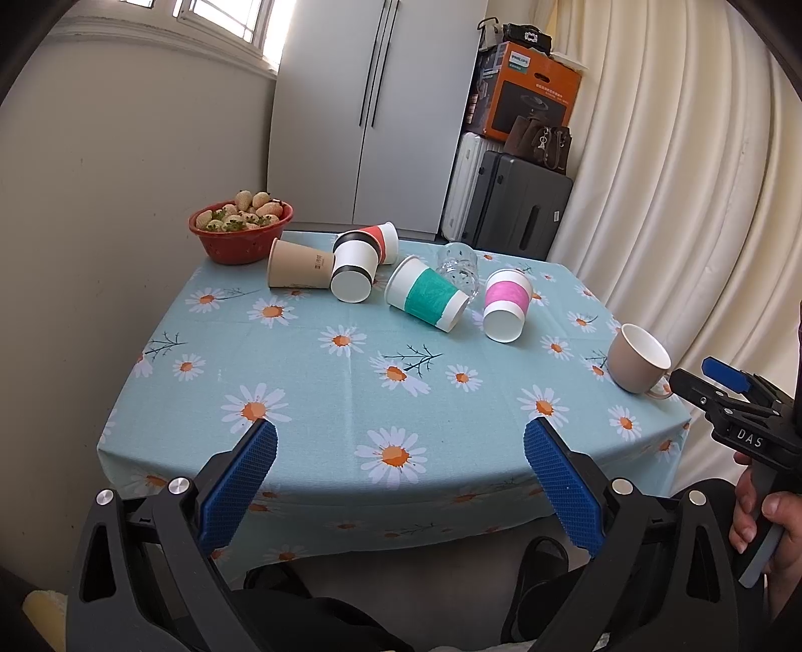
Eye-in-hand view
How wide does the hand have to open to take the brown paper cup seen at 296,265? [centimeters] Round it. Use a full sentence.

For the brown paper cup seen at 296,265, the width is 6cm.

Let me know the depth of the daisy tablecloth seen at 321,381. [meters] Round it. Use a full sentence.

Seen from the camera, the daisy tablecloth seen at 321,381 lies at a depth of 0.30m.

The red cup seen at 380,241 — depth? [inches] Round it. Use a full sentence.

The distance from the camera to the red cup seen at 380,241 is 19in.

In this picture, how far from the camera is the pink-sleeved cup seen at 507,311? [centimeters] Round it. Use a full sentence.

The camera is separated from the pink-sleeved cup seen at 507,311 by 38cm.

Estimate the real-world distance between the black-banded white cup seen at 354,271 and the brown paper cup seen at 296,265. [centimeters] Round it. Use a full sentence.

The 3D distance between the black-banded white cup seen at 354,271 and the brown paper cup seen at 296,265 comes to 8cm.

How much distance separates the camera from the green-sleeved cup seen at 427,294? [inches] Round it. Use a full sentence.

Looking through the camera, the green-sleeved cup seen at 427,294 is about 15in away.

